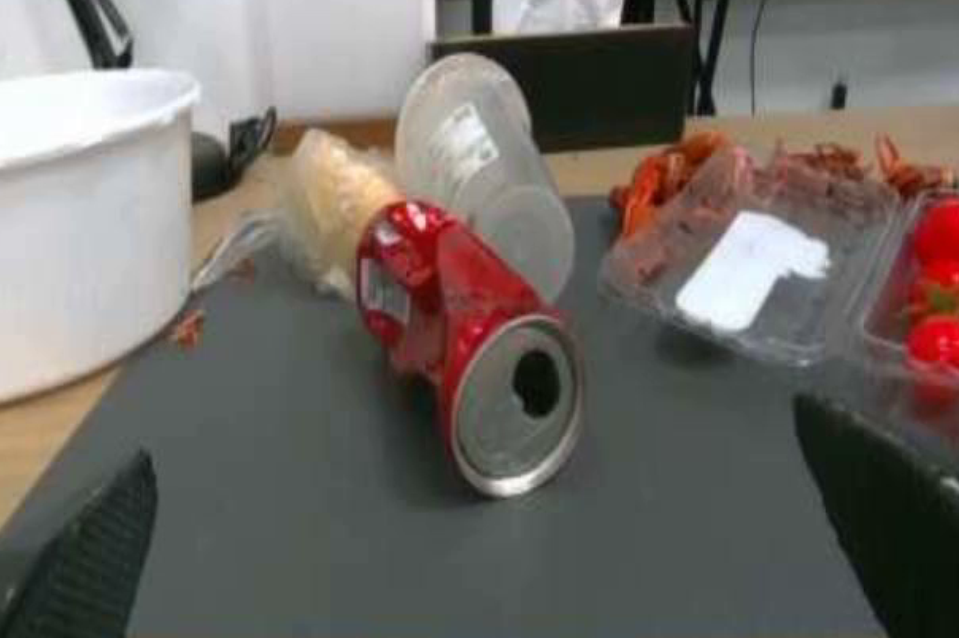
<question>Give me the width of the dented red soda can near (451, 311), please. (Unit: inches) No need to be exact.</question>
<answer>2 in</answer>
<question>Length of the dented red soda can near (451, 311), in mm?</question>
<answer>133 mm</answer>
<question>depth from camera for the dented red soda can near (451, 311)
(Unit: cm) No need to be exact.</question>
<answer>27 cm</answer>
